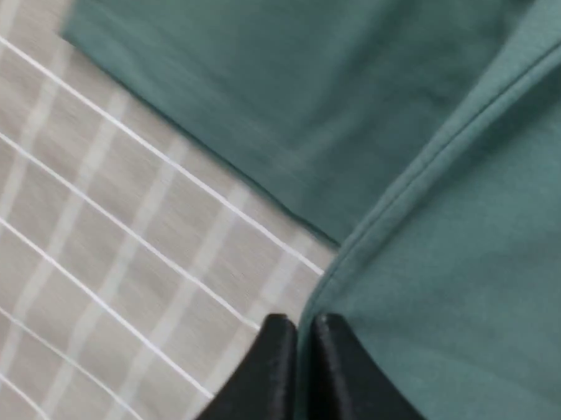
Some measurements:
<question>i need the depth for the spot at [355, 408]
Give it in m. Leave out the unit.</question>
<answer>0.079</answer>
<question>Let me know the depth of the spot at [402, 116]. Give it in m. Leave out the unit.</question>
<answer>0.249</answer>
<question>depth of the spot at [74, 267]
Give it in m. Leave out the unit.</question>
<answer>0.327</answer>
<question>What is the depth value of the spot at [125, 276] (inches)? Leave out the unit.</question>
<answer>12.5</answer>
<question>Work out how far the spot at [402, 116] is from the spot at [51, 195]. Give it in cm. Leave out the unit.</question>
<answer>20.2</answer>
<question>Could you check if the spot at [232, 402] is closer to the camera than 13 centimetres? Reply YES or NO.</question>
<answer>YES</answer>
